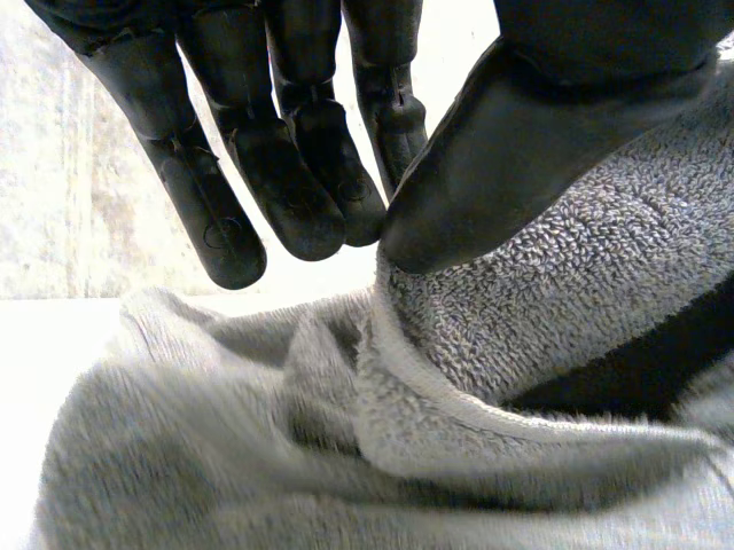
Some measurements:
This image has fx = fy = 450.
The point at <271, 260> lies at roughly 633 millimetres from the camera.
The front-to-back separation from the point at <28, 309> back to the point at <276, 277> is 195 millimetres.
In camera coordinates, the point at <47, 166> has a depth of 470 millimetres.
Relative to the camera, the point at <1, 344> sits at a depth of 356 millimetres.
